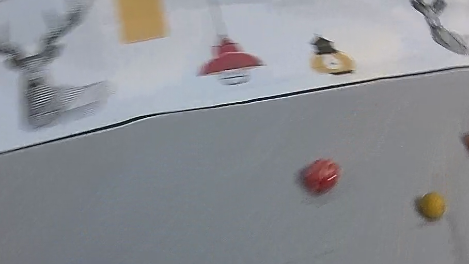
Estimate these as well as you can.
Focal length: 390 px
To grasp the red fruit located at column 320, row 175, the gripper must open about 0.038 m.
